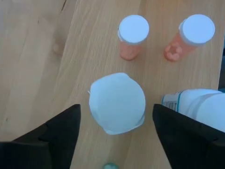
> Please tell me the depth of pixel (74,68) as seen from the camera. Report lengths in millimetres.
approx. 195 mm
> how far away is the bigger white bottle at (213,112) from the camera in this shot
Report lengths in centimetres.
approx. 9.9 cm
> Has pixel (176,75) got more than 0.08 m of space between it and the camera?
yes
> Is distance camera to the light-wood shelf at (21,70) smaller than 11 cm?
no
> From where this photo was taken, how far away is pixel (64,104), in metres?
approx. 0.189 m
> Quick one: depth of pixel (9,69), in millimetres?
approx. 243 mm
